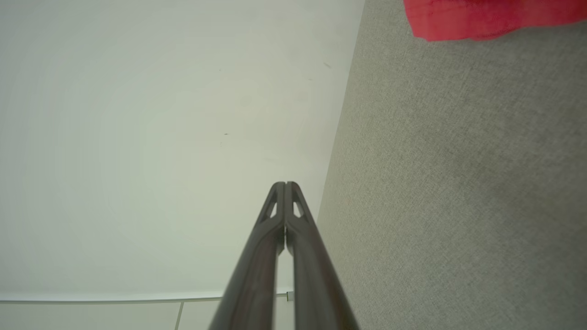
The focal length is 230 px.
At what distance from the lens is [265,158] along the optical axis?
2.074 ft

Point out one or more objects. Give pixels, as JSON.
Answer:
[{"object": "cloth", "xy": [471, 18]}]

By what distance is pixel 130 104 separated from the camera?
1.696 ft

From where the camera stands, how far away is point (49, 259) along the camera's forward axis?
2.519 feet

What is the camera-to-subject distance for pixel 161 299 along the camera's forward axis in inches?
36.29

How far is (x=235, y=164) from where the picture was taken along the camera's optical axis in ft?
2.087

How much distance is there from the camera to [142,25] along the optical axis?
0.431 metres

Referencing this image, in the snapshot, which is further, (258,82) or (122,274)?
(122,274)

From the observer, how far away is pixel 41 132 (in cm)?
53.2

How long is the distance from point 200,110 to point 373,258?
48.7cm

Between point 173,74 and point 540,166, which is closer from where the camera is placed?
point 540,166

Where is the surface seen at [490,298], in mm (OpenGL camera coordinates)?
(113, -77, -123)

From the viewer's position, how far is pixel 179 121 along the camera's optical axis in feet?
1.814

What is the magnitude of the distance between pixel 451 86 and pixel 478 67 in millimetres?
21

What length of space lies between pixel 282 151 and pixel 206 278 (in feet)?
2.273

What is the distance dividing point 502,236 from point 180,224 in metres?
0.825

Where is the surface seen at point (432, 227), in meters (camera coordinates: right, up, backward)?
(0.104, -0.048, -0.167)

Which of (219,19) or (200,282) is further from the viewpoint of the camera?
(200,282)
